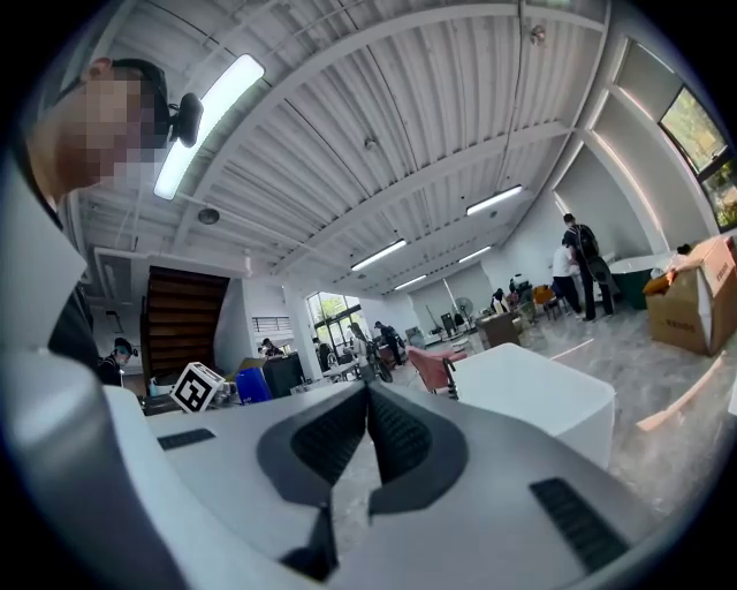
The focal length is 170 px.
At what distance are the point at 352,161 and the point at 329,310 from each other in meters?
4.582

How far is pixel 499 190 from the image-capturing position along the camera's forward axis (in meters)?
2.752

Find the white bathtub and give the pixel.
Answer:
(541, 393)

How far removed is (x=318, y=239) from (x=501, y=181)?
3.553 m

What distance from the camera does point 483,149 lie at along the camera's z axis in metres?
1.658

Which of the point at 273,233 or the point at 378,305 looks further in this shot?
the point at 378,305

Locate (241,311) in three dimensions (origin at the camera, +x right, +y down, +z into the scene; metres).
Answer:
(-2.095, 0.255, 2.388)

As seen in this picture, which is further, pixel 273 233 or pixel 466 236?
pixel 466 236

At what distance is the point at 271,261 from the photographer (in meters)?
2.822

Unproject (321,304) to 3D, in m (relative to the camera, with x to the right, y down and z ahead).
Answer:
(-1.669, 0.300, 5.621)

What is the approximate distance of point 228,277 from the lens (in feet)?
7.382

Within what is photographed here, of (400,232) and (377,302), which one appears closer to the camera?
(400,232)

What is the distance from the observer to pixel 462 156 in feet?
5.791

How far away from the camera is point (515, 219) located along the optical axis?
163.48 inches

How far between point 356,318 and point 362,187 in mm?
3912

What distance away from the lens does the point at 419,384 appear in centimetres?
316.3

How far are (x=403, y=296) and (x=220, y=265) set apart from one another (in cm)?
477.2

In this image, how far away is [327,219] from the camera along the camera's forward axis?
7.949ft
